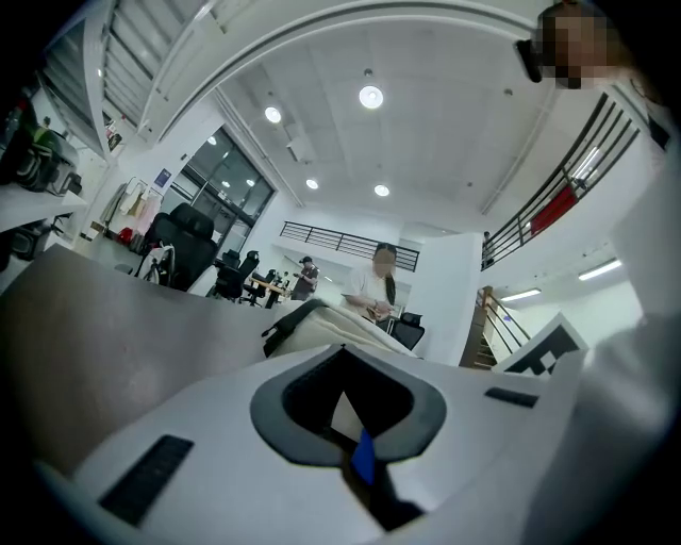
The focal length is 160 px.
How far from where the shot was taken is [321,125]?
13.748 ft

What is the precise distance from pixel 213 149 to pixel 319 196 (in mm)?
4959

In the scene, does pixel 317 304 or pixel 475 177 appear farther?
pixel 475 177

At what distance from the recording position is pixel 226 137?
3.78 m

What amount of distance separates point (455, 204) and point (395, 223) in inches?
100.51

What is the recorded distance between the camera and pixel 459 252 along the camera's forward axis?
1677 mm

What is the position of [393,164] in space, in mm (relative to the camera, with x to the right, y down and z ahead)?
(1810, -3520, 4828)

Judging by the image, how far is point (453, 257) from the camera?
1.83 m

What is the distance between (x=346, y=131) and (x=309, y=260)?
14.319 feet

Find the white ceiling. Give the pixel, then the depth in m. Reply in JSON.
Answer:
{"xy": [447, 138], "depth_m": 3.310}

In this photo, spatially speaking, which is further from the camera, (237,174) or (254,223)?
(254,223)

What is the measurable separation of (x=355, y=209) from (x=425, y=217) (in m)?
3.00

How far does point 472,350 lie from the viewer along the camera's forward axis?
1.07 m

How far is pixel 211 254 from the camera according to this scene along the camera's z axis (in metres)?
1.06

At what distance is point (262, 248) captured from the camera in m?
6.38

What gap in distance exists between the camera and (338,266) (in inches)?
252.57

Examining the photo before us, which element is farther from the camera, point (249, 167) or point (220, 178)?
point (249, 167)

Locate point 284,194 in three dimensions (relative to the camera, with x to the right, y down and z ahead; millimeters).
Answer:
(-2545, -3302, 6728)
